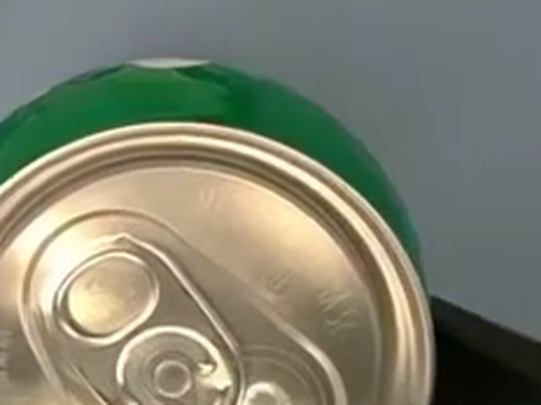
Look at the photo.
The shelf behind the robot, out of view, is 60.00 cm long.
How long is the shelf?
The shelf is 60.00 cm long.
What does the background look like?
A plain grey surface
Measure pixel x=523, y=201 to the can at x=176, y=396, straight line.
15.3 cm.
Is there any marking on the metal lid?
Yes, there are faint embossed letters on the metal.
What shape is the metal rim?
Round
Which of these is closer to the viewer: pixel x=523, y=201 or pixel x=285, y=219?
Pixel x=285, y=219.
